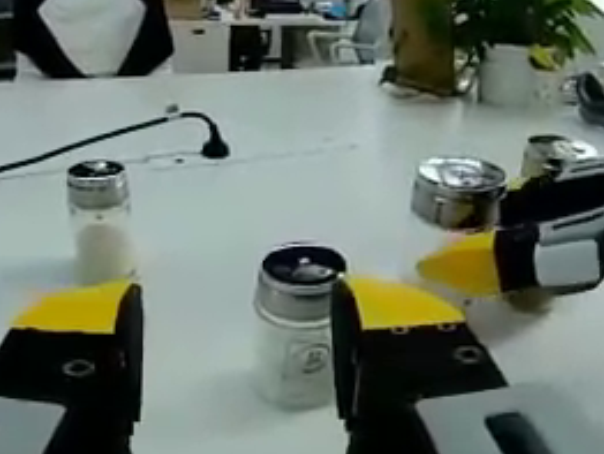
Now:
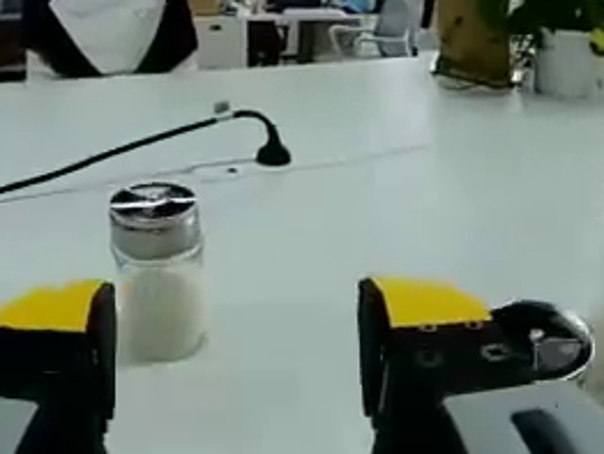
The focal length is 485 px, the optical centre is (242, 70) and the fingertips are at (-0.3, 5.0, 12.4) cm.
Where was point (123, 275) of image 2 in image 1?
[72, 234]
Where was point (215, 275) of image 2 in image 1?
[155, 242]
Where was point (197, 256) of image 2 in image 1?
[126, 214]
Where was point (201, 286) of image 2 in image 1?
[131, 237]
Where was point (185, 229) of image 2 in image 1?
[117, 191]
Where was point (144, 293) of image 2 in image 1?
[85, 250]
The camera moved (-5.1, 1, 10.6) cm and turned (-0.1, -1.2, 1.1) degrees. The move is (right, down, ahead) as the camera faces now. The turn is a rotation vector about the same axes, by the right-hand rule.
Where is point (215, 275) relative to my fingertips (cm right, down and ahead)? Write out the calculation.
In image 1: (155, 242)
Lens distortion: too large to triangulate
Estimated depth ≈ 30.3 cm
Right of the camera ≈ -1.8 cm
Down from the camera ≈ 13.7 cm
Offset = (right, down, depth) − fingertips = (-1.8, 13.7, 30.3) − (-0.3, 5.0, 12.4) = (-1.5, 8.7, 17.9) cm
Between the fingers? no
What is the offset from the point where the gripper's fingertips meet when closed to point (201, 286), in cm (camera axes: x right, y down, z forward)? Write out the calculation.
In image 1: (131, 237)
Lens distortion: too large to triangulate
Estimated depth ≈ 22.9 cm
Right of the camera ≈ -2.1 cm
Down from the camera ≈ 11.0 cm
Offset = (right, down, depth) − fingertips = (-2.1, 11.0, 22.9) − (-0.3, 5.0, 12.4) = (-1.8, 6.0, 10.5) cm
Between the fingers? no
